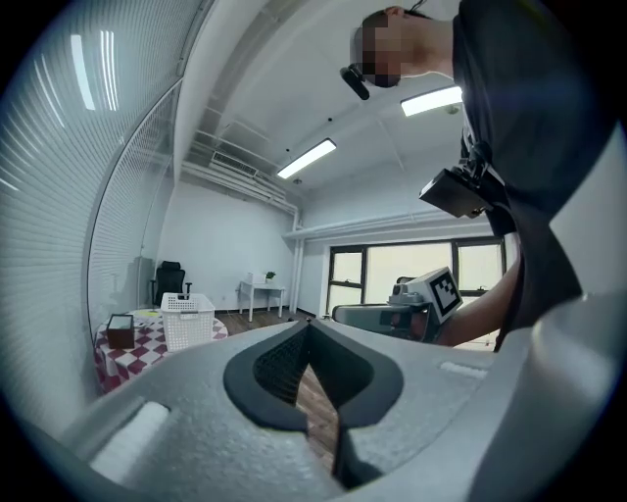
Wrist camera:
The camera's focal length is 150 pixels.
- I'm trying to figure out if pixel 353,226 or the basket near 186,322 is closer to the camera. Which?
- The basket near 186,322.
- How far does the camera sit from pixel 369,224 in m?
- 2.55 m.
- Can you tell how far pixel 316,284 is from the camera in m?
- 3.64 m.
